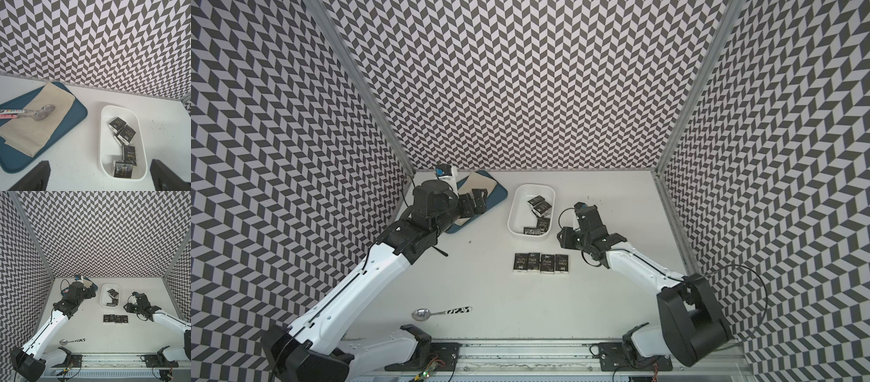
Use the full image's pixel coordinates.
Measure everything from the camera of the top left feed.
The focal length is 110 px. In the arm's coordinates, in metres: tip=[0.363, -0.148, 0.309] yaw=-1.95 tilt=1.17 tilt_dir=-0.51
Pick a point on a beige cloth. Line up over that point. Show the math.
Beige cloth: pixel (36, 132)
Spot straight below the gripper: (62, 181)
Gap right in the image ≈ -0.111 m
Gap up in the image ≈ 0.127 m
Image right, in the arm's axes = (cos(yaw), sin(yaw)) = (cos(-1.95), sin(-1.95)) = (-0.370, -0.929)
Image up, in the arm's axes = (-sin(yaw), cos(yaw)) = (0.929, -0.370)
Move = gap right * image right + gap up * image up = -0.111 * (-0.370, -0.929) + 0.127 * (0.929, -0.370) = (0.159, 0.056) m
New position = tip + move = (0.363, -0.148) + (0.159, 0.056) = (0.522, -0.092) m
Length of the move = sqrt(0.159^2 + 0.056^2) = 0.169 m
Lined up already (within 0.02 m)? 0.169 >= 0.02, so no
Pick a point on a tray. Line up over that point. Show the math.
Tray: pixel (73, 116)
Spot straight below the gripper: (62, 181)
Gap right in the image ≈ 0.012 m
Gap up in the image ≈ 0.208 m
Image right, in the arm's axes = (cos(yaw), sin(yaw)) = (cos(-1.95), sin(-1.95)) = (-0.370, -0.929)
Image up, in the arm's axes = (-sin(yaw), cos(yaw)) = (0.929, -0.370)
Move = gap right * image right + gap up * image up = 0.012 * (-0.370, -0.929) + 0.208 * (0.929, -0.370) = (0.189, -0.088) m
New position = tip + move = (0.363, -0.148) + (0.189, -0.088) = (0.552, -0.236) m
Length of the move = sqrt(0.189^2 + (-0.088)^2) = 0.208 m
Lined up already (within 0.02 m)? 0.208 >= 0.02, so no
